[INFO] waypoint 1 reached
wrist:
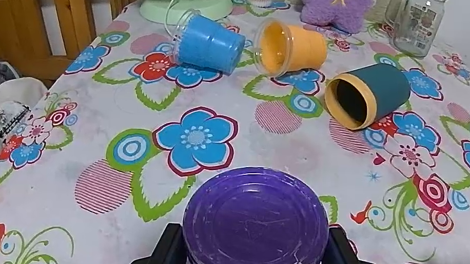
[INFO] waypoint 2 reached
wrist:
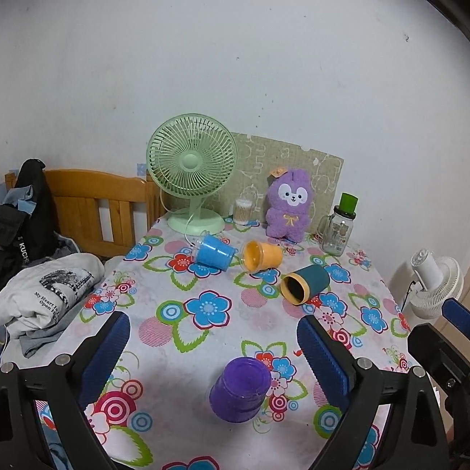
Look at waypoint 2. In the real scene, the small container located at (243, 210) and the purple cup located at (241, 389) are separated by 22.5 inches, point to point.
